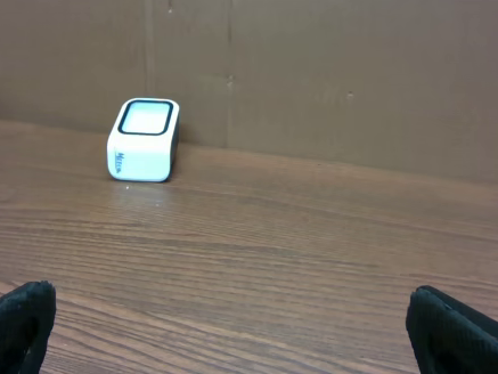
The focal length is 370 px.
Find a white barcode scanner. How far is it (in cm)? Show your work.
Pixel: (143, 136)
Edges: (109, 137), (177, 141)
Span in the image = √((177 − 109)² + (141 − 137)²) = 68 px
Physical span ≈ 9.6 cm
Distance from the camera = focal length × physical span / span in the image = 370 × 9.6 / 68 = 52.2 cm
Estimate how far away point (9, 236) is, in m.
0.411
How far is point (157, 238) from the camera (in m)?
0.417
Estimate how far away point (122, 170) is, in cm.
52.7
